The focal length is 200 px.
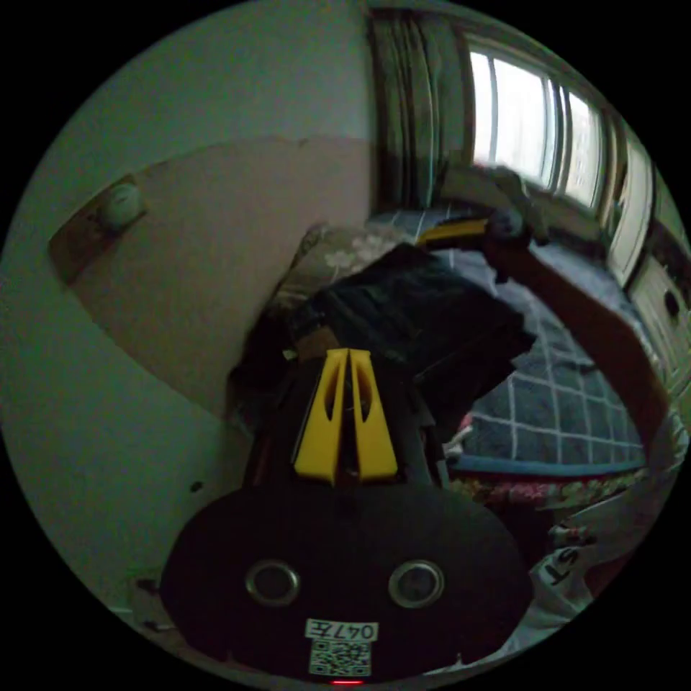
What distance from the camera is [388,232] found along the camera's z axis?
96.9 cm
